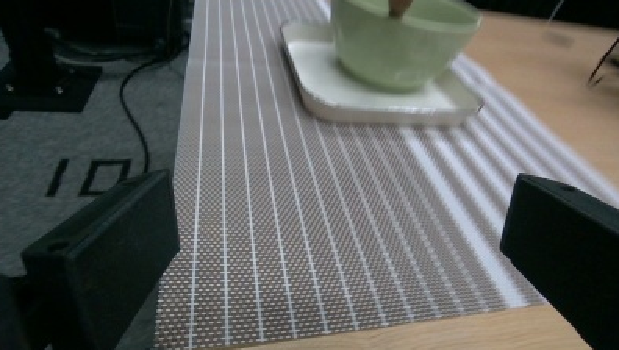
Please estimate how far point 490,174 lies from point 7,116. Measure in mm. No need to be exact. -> 1367 millimetres
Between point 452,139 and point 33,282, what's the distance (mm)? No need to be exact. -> 257 millimetres
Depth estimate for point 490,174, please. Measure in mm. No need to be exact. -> 233 millimetres
